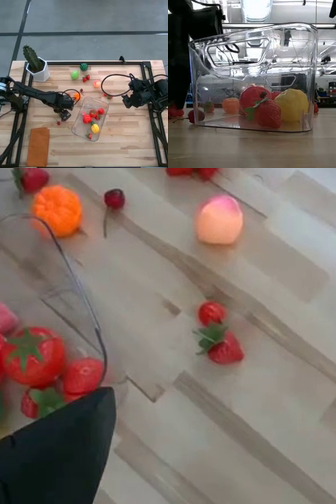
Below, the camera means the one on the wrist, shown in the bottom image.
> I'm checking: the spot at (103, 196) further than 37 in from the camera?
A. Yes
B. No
B. No
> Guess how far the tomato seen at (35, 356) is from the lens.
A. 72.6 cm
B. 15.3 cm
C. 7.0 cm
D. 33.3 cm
D. 33.3 cm
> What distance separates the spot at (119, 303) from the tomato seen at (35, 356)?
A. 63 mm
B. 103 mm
B. 103 mm
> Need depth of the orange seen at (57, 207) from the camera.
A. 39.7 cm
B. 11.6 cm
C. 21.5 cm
A. 39.7 cm
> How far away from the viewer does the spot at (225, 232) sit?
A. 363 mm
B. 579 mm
A. 363 mm
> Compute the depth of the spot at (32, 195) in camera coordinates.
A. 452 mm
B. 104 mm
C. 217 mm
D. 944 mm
A. 452 mm
